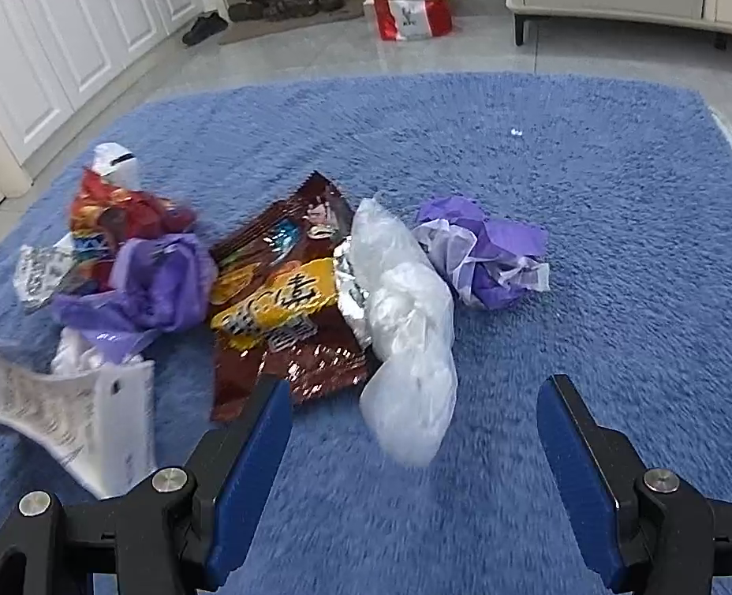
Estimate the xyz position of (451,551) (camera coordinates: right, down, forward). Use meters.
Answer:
(0.027, 0.086, 0.147)

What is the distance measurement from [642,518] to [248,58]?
214.0 centimetres

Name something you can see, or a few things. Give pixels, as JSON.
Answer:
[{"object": "clear bag", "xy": [408, 346]}]

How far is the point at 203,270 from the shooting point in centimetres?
21.8

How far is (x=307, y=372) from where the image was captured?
0.19 meters

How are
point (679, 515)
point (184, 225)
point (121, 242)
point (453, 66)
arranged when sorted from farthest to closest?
point (453, 66), point (184, 225), point (121, 242), point (679, 515)

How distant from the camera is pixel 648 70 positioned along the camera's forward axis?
1.15m

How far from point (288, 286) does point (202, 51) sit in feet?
7.93

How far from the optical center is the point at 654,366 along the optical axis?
0.17 m

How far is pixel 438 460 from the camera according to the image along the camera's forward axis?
0.17 meters

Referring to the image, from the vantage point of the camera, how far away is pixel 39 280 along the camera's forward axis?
0.25 m

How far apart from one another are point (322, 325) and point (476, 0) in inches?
69.85

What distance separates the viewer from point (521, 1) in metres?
1.24

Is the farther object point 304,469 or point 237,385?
point 237,385

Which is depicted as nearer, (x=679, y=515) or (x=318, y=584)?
(x=679, y=515)

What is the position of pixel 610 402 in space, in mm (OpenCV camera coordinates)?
(90, 41, 163)

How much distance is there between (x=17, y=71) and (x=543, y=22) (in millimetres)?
2063

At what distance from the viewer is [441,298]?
175 mm
